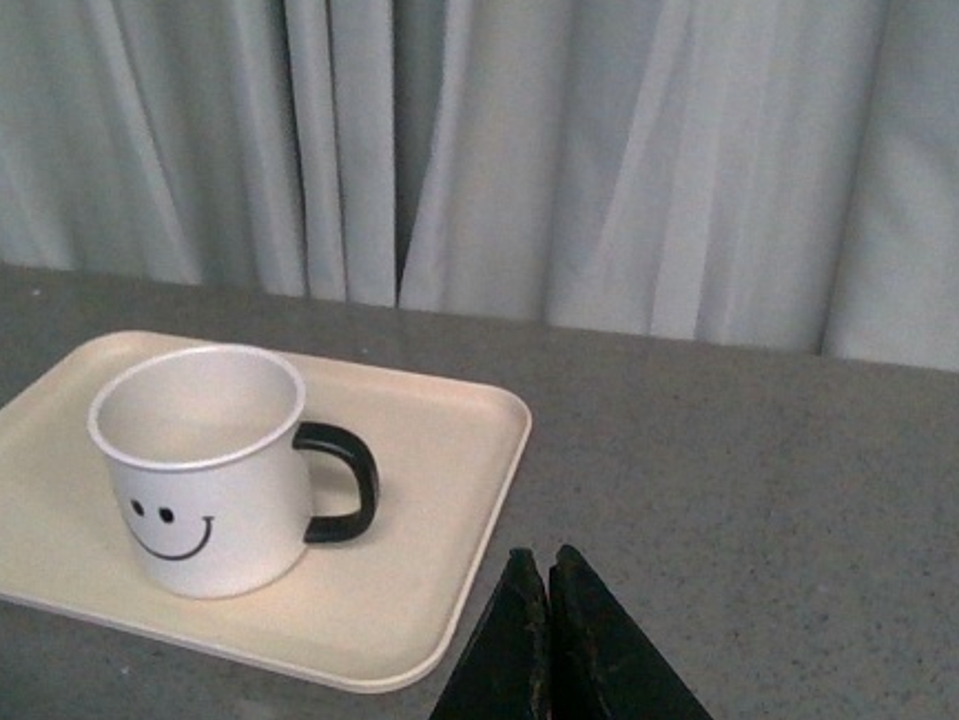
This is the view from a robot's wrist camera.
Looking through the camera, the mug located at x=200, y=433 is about 44.3 cm away.
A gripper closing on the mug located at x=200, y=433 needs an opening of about 9.5 cm.
